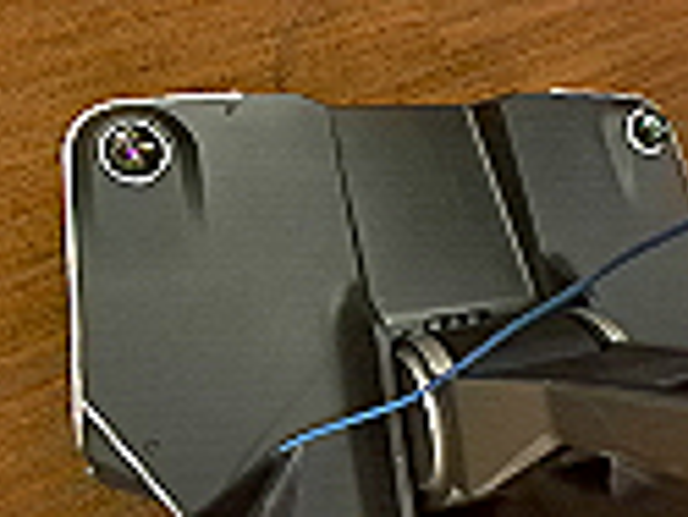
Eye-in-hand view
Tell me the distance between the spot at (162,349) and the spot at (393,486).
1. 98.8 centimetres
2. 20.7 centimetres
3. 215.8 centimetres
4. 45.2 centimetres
2
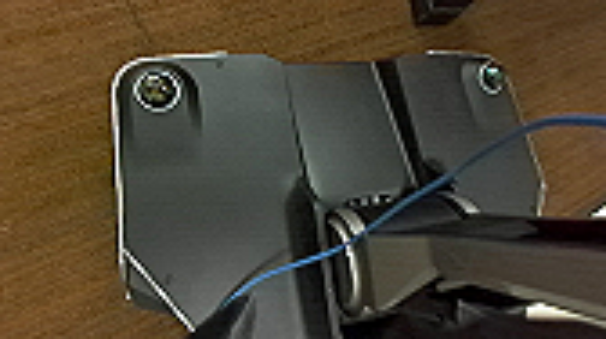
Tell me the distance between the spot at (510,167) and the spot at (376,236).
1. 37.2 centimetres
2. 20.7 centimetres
1
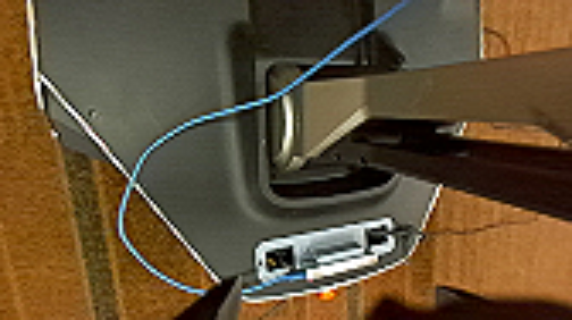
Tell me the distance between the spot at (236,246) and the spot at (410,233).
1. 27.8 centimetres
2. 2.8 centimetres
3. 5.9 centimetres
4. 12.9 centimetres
1
